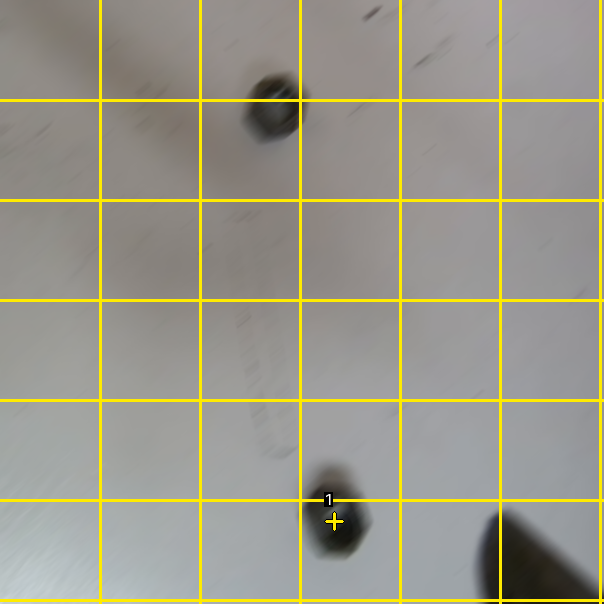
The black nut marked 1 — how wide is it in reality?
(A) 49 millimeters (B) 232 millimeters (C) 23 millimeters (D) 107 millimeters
(C)
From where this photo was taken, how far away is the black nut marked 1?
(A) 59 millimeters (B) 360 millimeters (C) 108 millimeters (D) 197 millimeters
(D)
